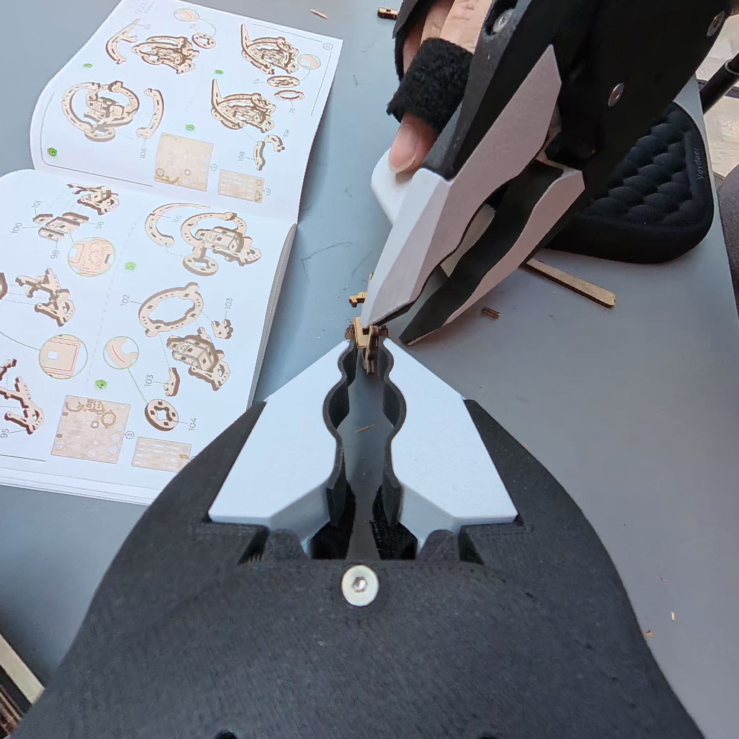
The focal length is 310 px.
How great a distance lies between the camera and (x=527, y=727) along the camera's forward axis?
0.037 meters

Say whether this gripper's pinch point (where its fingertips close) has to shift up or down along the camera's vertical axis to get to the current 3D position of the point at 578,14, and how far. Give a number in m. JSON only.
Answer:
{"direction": "up", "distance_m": 0.080}

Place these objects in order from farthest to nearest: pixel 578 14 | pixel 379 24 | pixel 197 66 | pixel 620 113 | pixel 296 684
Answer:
pixel 379 24, pixel 197 66, pixel 620 113, pixel 578 14, pixel 296 684

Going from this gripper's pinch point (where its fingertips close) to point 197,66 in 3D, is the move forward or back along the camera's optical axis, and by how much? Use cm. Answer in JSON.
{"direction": "forward", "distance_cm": 3.4}

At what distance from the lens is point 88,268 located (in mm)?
143

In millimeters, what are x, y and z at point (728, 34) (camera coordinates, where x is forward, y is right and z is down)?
(1417, 1641, -1532)

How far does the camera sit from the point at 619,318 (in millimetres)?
184

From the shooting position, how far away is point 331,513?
0.252 feet

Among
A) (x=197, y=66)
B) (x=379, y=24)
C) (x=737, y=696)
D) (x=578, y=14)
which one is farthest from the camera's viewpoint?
(x=379, y=24)

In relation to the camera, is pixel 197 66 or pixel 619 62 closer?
pixel 619 62

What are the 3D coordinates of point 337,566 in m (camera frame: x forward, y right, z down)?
(0.053, -0.005, 0.033)

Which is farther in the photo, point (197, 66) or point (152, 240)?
point (197, 66)

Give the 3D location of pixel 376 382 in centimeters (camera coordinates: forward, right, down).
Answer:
(16.0, 0.3, 0.7)

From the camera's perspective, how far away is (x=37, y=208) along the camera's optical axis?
147 millimetres

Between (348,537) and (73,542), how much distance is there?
0.376 feet

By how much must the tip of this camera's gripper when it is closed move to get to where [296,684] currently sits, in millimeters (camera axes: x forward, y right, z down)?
(-112, -9, 56)

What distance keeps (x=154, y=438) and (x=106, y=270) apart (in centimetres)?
8.1

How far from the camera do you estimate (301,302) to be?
167mm

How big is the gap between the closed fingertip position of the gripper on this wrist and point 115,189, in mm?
155

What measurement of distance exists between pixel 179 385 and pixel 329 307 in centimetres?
8.1

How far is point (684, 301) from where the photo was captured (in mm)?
192

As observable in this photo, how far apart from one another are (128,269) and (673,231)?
0.293 meters

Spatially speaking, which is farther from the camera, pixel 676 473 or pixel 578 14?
pixel 676 473

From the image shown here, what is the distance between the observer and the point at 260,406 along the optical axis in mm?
94

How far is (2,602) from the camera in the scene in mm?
123

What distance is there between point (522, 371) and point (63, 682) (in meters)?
0.185

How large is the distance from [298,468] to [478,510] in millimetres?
41
